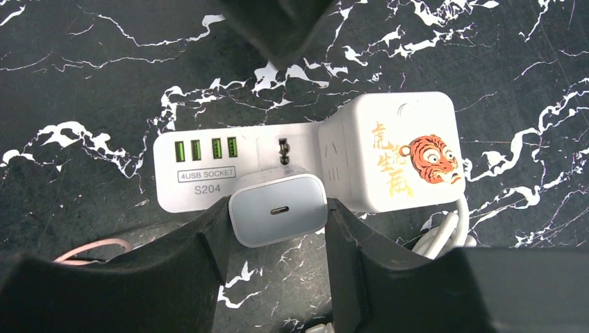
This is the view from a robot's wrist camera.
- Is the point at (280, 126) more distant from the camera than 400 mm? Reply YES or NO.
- NO
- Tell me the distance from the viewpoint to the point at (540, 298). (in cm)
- about 3.1 cm
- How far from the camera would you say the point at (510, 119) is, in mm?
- about 263 mm
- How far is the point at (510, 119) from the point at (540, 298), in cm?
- about 29.0 cm
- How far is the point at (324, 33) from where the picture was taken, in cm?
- about 23.4 cm
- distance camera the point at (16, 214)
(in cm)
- about 18.8 cm
